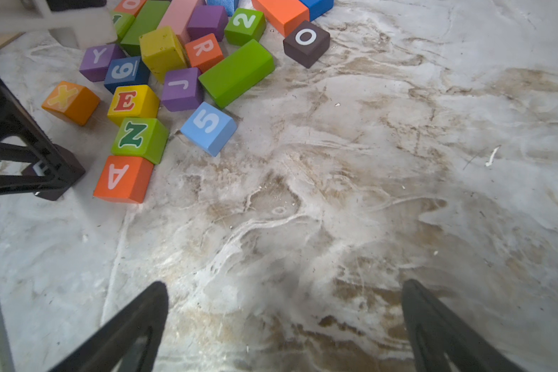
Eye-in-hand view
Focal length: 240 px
> Sweeping a vertical line from the image's left edge toward its right, would it reach the plain green block at pixel (227, 80) before the yellow cube at pixel (134, 100)?
no
> If this photo were mirrored left to right, would the yellow cube at pixel (134, 100) end up on the left half?
no
